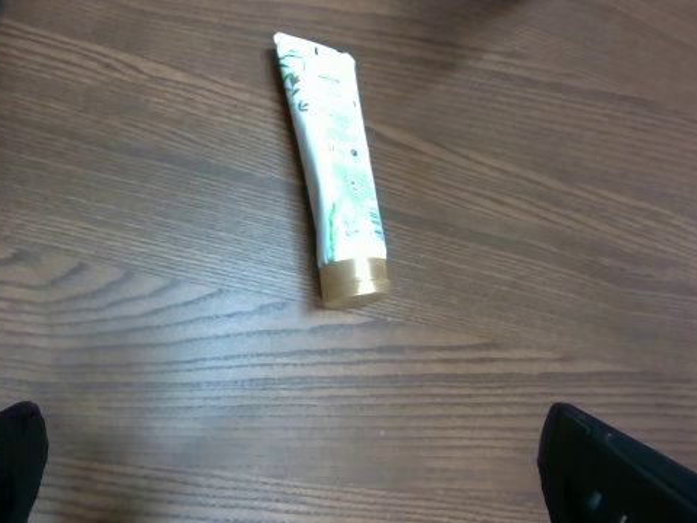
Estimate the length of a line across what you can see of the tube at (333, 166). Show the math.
Actual size ≈ 4.9 cm
Edges: (304, 172), (369, 160)
Size in pixels = √((369 − 304)² + (172 − 160)²) = 66 px
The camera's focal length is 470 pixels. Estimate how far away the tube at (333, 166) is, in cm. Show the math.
Distance from the camera = focal length × actual size ÷ size in pixels = 470 × 4.9 ÷ 66 = 34.9 cm
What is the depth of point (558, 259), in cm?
41.4
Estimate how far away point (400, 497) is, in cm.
33.5
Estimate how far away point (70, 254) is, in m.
0.312
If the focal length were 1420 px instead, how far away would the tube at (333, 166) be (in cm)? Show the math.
Distance from the camera = focal length × actual size ÷ size in pixels = 1420 × 4.9 ÷ 66 = 105.4 cm
